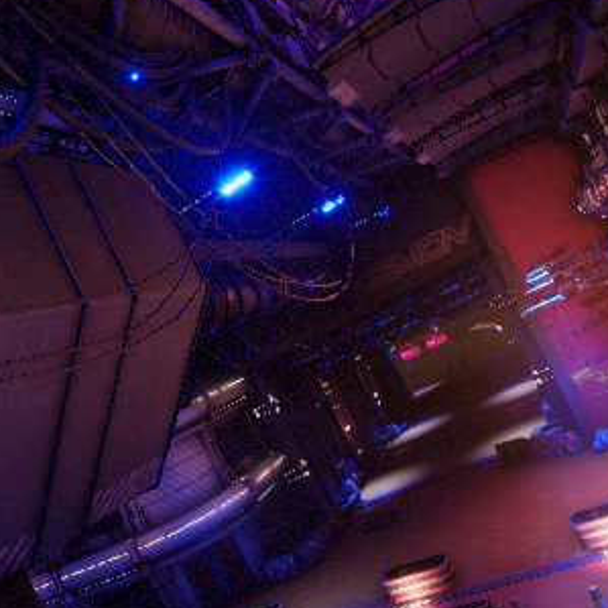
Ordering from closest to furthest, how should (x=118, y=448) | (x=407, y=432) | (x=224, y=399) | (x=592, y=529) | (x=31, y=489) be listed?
1. (x=31, y=489)
2. (x=118, y=448)
3. (x=592, y=529)
4. (x=224, y=399)
5. (x=407, y=432)

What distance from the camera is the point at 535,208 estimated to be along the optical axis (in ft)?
91.0

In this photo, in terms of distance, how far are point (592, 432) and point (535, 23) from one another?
18.6 metres

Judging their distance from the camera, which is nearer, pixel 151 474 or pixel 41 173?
pixel 41 173

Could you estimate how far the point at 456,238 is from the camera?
30.6 m

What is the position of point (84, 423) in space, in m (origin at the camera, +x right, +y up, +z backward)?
(-3.88, -2.13, -10.95)

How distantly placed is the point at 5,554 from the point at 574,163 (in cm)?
2498

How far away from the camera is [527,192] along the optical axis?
91.2ft

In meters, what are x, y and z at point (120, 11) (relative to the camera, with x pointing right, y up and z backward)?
(-2.48, 3.85, -8.85)

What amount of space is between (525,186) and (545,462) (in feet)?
38.0

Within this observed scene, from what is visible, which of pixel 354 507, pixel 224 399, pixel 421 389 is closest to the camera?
pixel 224 399

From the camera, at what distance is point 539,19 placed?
14.1 metres

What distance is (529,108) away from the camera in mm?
22596

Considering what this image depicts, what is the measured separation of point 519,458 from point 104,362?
24173mm

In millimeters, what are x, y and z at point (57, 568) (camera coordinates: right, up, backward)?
(-11538, -12403, -28466)

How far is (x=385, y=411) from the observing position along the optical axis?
2062 inches

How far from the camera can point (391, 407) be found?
57369 mm

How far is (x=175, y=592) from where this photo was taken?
27409 millimetres

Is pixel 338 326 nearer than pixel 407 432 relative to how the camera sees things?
Yes

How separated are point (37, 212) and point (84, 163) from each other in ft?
7.37

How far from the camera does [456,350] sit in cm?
8140

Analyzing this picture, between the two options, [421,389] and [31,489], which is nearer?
[31,489]

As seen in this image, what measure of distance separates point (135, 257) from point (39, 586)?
947 inches
